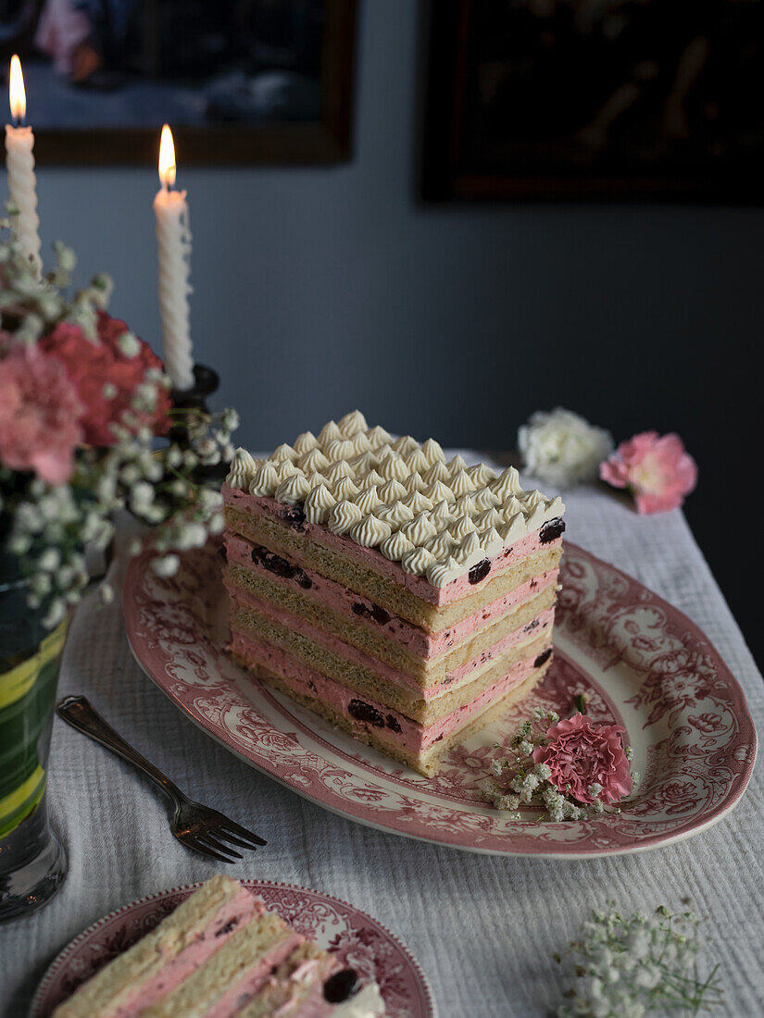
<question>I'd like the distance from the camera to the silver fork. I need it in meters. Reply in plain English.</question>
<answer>From where the picture was taken, the silver fork is about 0.732 meters away.</answer>
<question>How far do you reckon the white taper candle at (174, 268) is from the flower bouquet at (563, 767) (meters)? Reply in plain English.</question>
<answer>The real-world distance between the white taper candle at (174, 268) and the flower bouquet at (563, 767) is approximately 0.339 meters.</answer>
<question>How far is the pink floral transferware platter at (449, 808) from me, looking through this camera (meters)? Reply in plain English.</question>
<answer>The pink floral transferware platter at (449, 808) is at a depth of 0.746 meters.</answer>
